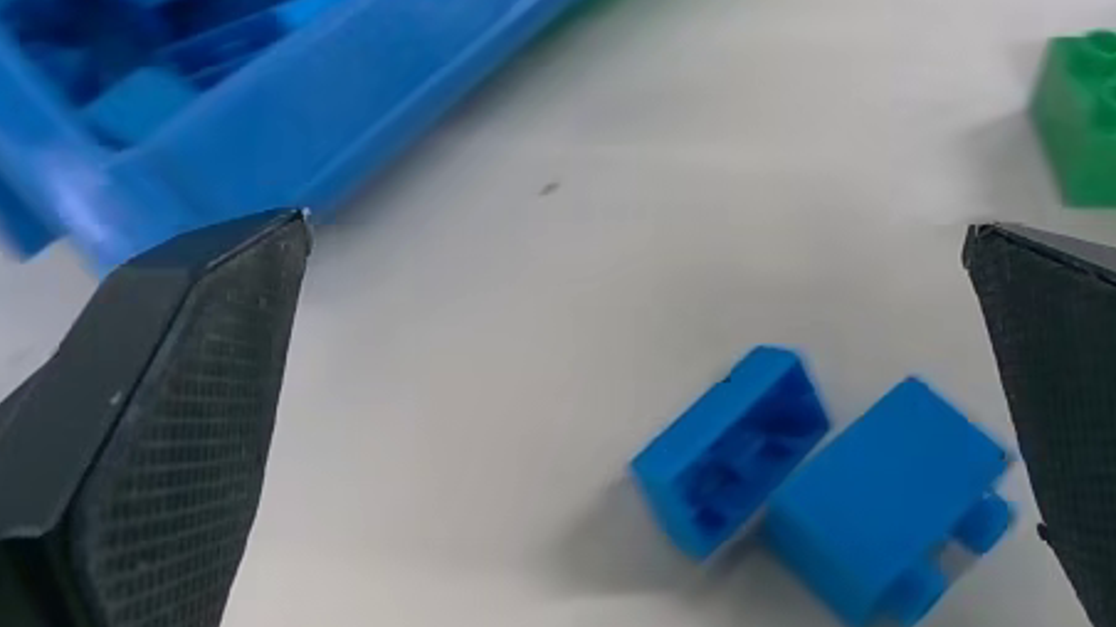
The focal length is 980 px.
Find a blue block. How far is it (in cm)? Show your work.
Position in the image: (899, 487)
Opposite edges: (814, 591), (976, 429)
Size in the image = sqrt((976 - 814)^2 + (591 - 429)^2) = 229 px
True size ≈ 3.3 cm
Distance from the camera = focal length * true size / size in the image = 980 * 3.3 / 229 = 14.1 cm
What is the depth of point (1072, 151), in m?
0.190
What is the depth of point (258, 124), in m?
0.163
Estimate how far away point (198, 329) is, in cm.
7.3
